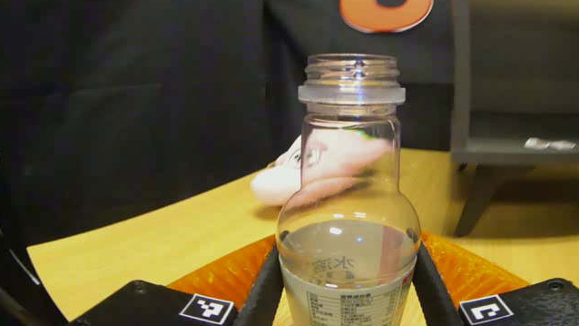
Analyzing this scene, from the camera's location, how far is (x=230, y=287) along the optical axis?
105mm

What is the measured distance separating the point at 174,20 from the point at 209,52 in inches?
5.73

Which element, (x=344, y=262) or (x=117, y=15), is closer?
(x=344, y=262)

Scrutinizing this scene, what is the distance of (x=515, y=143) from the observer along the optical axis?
0.25 m

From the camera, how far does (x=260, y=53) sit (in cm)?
83.1

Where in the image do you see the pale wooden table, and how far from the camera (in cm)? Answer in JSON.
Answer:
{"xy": [142, 240], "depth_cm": 40.0}

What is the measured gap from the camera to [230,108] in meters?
0.83

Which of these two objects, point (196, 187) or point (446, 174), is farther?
point (196, 187)

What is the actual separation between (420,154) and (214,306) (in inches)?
25.12

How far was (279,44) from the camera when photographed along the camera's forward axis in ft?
2.69

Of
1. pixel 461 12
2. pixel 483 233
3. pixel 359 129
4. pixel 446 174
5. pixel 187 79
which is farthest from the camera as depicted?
pixel 187 79

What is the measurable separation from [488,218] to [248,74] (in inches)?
29.56

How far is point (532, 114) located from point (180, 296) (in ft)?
1.80

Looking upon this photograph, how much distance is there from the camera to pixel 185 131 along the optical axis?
779 mm

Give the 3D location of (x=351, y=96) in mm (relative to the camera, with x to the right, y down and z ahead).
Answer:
(20, -24, 90)

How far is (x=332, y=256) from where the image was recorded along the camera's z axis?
0.324 ft

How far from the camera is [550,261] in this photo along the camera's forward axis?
0.692ft

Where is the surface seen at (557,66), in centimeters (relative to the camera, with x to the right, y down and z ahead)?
(46.6, -17.0, 31.9)
